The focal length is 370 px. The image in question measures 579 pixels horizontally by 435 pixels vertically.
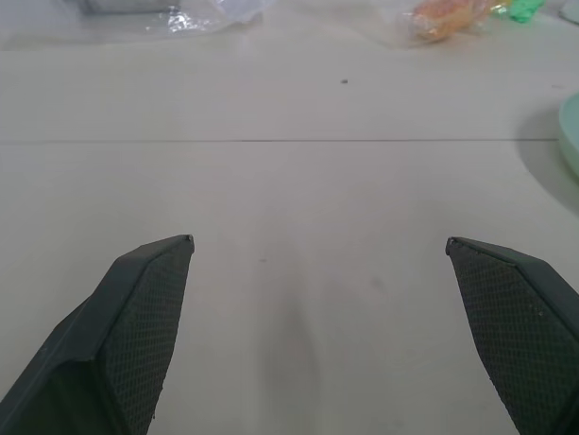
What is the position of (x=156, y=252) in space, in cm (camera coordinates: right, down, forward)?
(-2.9, 0.8, 8.1)

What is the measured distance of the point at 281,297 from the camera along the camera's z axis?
0.171 m

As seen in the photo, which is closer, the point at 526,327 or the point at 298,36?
the point at 526,327

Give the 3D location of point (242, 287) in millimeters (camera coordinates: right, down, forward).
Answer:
(-22, 33, 173)

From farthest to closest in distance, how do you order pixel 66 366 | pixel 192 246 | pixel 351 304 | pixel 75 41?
pixel 75 41 → pixel 351 304 → pixel 192 246 → pixel 66 366

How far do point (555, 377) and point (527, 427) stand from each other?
1.3cm

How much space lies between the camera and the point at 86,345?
5.7 centimetres

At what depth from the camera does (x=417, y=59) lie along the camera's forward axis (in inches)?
15.11

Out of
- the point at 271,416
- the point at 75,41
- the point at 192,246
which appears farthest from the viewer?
the point at 75,41

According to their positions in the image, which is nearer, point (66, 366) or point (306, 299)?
point (66, 366)

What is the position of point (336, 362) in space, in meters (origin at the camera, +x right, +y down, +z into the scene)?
(0.019, 0.058, 0.149)

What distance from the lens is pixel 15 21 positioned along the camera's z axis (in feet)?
1.211

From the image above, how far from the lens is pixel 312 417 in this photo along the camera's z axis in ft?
0.435

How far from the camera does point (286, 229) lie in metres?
0.202

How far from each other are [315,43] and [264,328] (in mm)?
336

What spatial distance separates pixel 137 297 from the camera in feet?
0.219

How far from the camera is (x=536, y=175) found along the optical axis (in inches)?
9.82

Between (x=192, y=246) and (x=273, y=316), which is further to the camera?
(x=273, y=316)

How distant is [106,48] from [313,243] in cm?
31.7

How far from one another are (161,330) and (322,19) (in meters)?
0.448

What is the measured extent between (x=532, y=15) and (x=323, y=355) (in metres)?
0.544

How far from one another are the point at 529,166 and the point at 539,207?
0.140ft

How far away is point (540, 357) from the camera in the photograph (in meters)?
0.066
